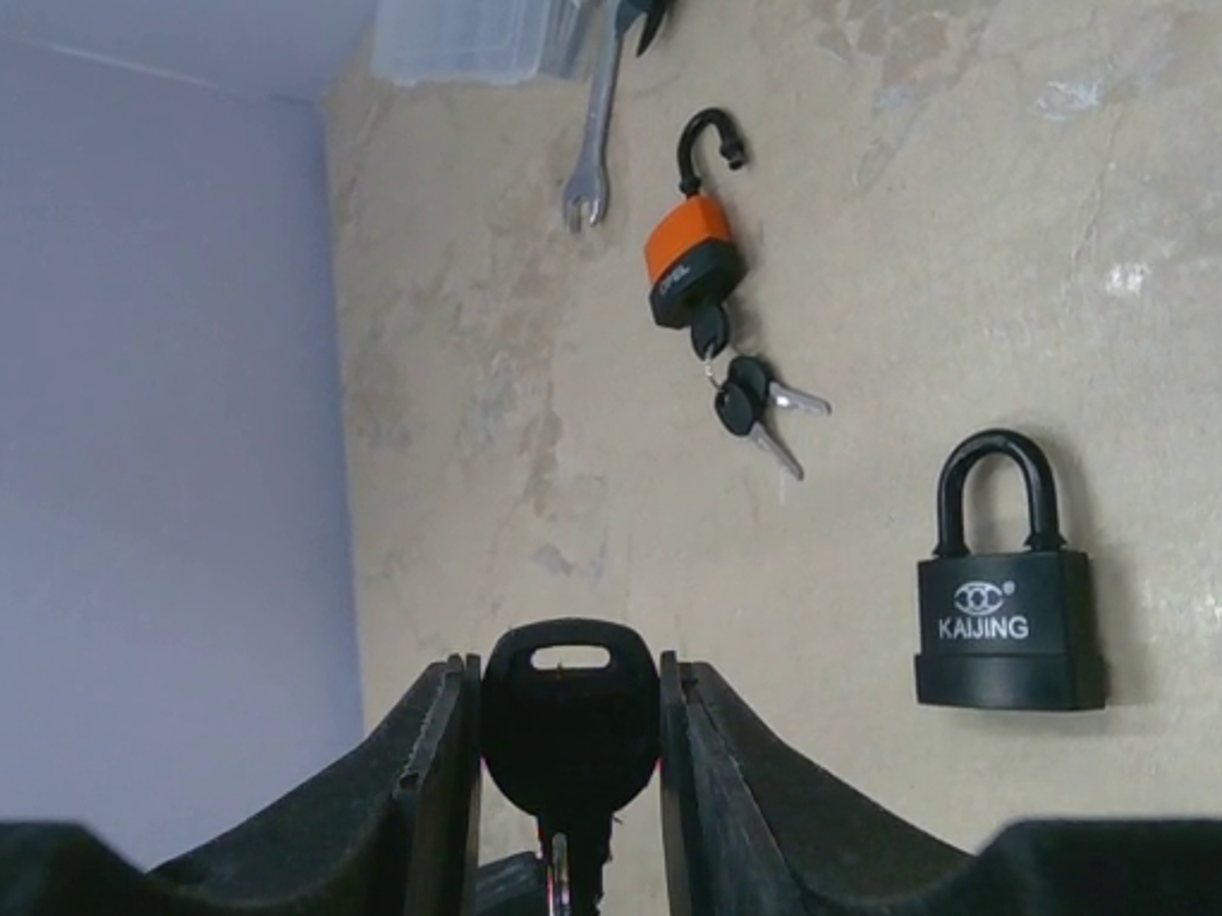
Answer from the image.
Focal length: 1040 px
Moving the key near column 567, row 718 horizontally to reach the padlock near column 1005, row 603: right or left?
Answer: right
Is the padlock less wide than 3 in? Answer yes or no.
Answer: yes
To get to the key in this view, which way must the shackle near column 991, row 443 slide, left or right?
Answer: left
